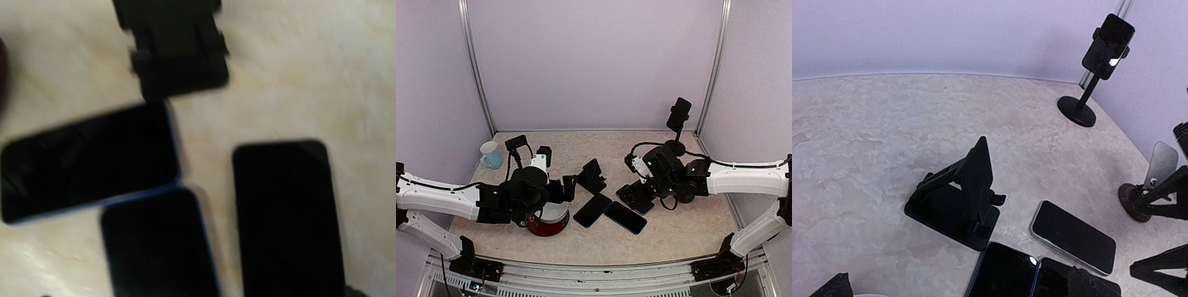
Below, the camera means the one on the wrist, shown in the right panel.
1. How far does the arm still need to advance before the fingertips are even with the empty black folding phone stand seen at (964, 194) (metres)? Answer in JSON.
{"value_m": 0.146}
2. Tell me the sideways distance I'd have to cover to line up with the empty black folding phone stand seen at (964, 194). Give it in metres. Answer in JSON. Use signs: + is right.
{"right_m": 0.006}
